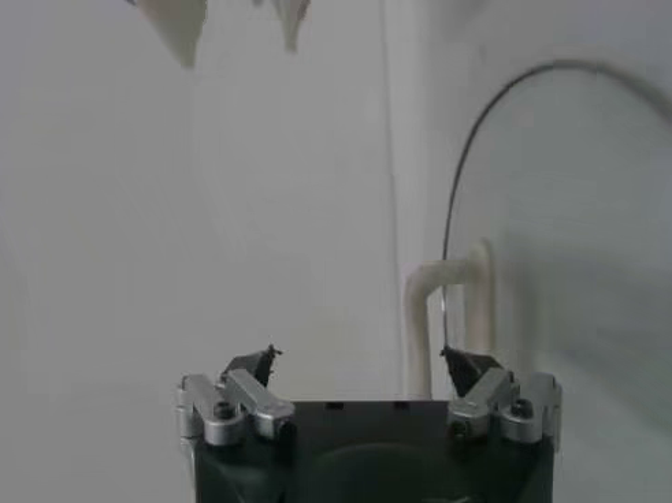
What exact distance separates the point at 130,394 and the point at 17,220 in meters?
0.26

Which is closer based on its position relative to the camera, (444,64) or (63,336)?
(444,64)

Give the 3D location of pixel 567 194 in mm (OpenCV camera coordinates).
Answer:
(117, -29, 226)

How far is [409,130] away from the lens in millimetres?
503

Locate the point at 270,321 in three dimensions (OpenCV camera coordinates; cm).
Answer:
(-8.9, 9.5, 60.5)

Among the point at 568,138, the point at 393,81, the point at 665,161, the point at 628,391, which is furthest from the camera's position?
the point at 393,81

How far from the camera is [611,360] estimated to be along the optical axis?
198 mm

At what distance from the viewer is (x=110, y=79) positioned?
56.1 centimetres

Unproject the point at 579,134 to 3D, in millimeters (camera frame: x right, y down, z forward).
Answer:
(116, -56, 214)

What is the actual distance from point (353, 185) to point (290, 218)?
9.6 cm

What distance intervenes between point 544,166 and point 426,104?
0.710 feet

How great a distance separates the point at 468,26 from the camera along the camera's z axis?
32.9 cm

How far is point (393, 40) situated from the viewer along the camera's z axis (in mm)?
539

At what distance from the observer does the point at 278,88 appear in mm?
590

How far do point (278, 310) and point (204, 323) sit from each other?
98mm

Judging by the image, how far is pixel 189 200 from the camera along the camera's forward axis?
1.913ft

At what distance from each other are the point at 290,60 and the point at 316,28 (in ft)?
0.18

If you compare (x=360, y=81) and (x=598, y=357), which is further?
(x=360, y=81)

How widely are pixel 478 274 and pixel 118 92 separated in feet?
1.63

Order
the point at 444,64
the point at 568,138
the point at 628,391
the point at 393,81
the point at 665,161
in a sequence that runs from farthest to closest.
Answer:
the point at 393,81 → the point at 444,64 → the point at 568,138 → the point at 628,391 → the point at 665,161

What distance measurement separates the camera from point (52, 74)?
1.810ft

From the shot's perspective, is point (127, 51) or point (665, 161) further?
point (127, 51)

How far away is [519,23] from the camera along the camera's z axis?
10.27 inches
